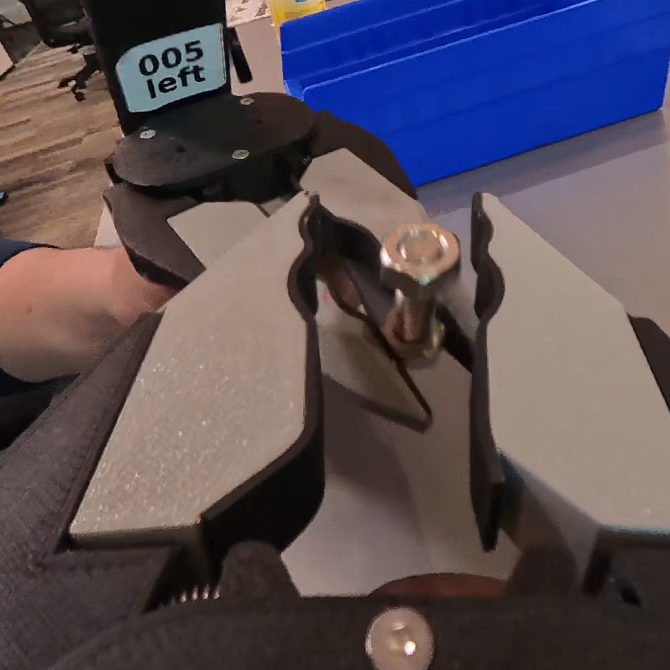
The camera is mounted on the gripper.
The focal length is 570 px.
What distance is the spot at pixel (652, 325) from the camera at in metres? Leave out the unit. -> 0.087
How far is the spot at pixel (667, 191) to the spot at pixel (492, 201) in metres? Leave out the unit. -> 0.282
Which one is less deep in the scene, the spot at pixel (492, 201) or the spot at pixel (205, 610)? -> spot at pixel (205, 610)
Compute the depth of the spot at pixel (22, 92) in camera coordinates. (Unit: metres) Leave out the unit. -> 4.822
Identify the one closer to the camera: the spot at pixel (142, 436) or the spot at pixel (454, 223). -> spot at pixel (142, 436)
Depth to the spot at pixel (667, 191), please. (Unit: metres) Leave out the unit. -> 0.330
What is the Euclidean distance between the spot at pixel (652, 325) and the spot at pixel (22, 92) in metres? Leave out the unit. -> 5.790
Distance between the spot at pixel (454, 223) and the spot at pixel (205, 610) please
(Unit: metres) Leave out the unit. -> 0.346
